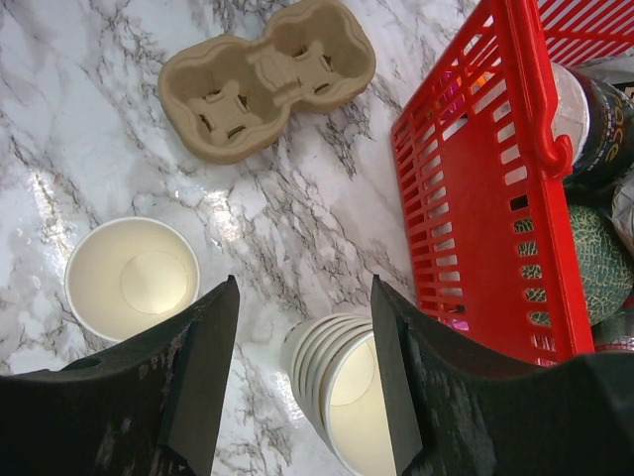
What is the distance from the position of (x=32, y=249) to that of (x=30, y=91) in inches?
5.97

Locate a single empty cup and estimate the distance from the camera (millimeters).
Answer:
(132, 278), 370 millimeters

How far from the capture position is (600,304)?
1.060 feet

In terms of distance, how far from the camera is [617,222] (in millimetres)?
308

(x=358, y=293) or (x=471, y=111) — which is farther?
(x=358, y=293)

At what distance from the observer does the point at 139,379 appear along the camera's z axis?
69mm

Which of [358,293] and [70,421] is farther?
[358,293]

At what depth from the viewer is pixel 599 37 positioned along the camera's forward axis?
0.347 m

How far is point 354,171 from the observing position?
449mm

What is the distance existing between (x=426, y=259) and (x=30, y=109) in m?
0.413

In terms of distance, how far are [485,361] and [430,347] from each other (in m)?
0.012

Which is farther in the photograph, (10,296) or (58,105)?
(58,105)

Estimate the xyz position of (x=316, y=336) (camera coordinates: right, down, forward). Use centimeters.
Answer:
(-0.2, 6.9, 28.0)

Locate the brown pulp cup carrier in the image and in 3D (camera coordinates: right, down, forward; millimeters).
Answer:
(267, 79), at (-49, -151, 365)

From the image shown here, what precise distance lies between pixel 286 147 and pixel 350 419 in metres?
0.282

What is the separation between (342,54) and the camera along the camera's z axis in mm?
414

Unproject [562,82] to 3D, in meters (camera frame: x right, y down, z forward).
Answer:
(0.175, -0.113, 0.277)

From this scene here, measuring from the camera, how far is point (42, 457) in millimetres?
49

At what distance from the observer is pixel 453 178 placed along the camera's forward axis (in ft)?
1.102
